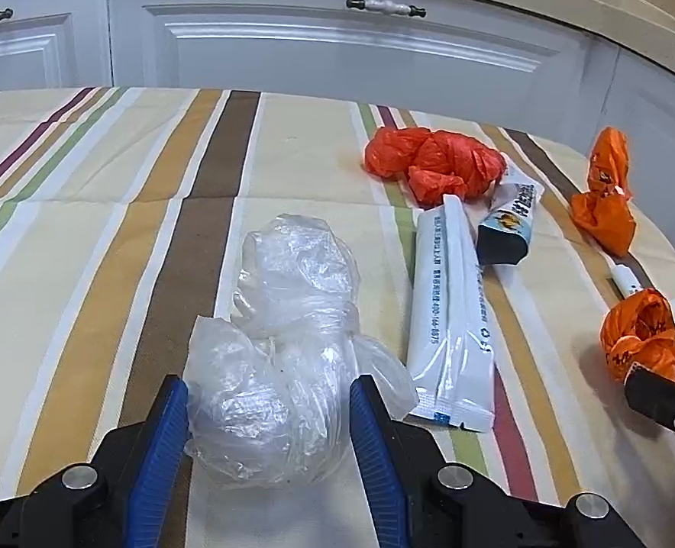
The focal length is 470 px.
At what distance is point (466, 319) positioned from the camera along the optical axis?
0.194 m

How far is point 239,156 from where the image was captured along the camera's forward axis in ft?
1.059

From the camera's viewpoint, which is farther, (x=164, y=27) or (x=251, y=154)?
(x=164, y=27)

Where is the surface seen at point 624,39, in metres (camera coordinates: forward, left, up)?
(0.604, -0.490, 0.378)

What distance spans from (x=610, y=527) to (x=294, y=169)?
0.289 m

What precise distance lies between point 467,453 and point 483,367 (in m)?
0.036

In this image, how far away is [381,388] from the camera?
4.95 inches

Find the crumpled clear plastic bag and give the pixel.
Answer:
[269,390]

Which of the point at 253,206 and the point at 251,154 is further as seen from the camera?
the point at 251,154

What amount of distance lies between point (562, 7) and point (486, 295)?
2.162 feet

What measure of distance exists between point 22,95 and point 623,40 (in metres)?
0.867

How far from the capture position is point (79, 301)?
0.194 meters

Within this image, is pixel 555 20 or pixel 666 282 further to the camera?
pixel 555 20

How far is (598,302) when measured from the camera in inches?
9.89

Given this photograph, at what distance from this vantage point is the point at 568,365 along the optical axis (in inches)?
8.20

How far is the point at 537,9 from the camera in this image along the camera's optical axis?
2.039ft

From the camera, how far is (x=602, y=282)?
26.9cm

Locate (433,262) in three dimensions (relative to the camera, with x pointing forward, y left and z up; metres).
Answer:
(0.222, -0.046, 0.006)
